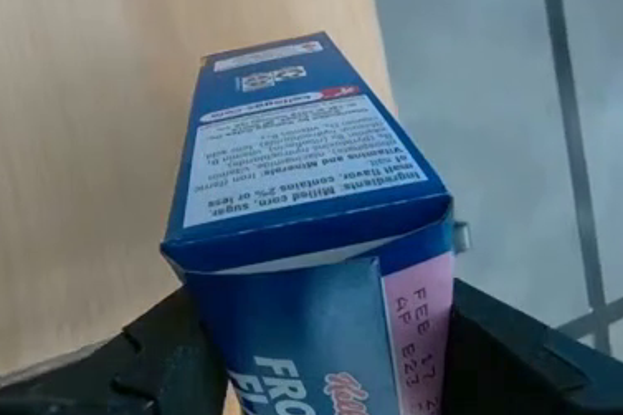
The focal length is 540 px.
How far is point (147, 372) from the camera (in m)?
0.064
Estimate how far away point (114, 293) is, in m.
0.197
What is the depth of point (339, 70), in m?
0.132
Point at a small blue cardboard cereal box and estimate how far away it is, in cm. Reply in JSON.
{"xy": [308, 243], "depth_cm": 7.6}
